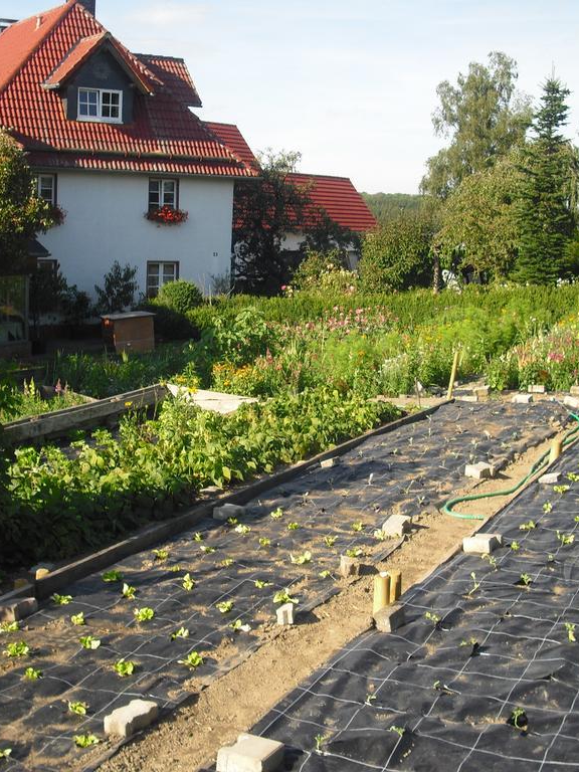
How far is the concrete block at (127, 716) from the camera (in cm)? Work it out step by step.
Endpoints: (103, 732), (158, 704)
Real size: about 33.4 cm
Size in the image = sqrt((158 - 103)^2 + (732 - 704)^2) = 62 px
Focal length: about 870 px
Distance = focal length * real size / size in the image = 870 * 33.4 / 62 = 468.7 cm
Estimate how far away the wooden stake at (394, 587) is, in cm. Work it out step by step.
Endpoints: (396, 571), (395, 602)
Real size: about 22.3 cm
Size in the image = sqrt((396 - 395)^2 + (602 - 571)^2) = 31 px
Distance = focal length * real size / size in the image = 870 * 22.3 / 31 = 625.8 cm
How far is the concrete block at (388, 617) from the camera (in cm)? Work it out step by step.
Endpoints: (372, 617), (404, 617)
Real size: about 21.5 cm
Size in the image = 404 - 372 = 32 px
Distance = focal length * real size / size in the image = 870 * 21.5 / 32 = 584.5 cm
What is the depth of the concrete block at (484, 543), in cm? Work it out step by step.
Endpoints: (462, 544), (502, 544)
Real size: about 32.9 cm
Size in the image = 502 - 462 = 40 px
Distance = focal length * real size / size in the image = 870 * 32.9 / 40 = 715.6 cm
